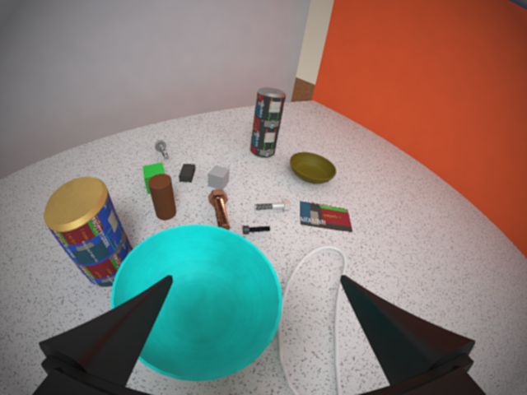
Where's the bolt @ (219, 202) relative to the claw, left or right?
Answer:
Left.
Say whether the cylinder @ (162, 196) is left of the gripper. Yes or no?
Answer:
Yes.
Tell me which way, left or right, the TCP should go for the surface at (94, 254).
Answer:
Left.
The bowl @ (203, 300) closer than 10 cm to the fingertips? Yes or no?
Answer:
No.
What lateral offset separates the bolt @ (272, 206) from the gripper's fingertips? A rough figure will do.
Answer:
Right 1 in.
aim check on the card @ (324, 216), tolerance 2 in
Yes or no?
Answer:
No.
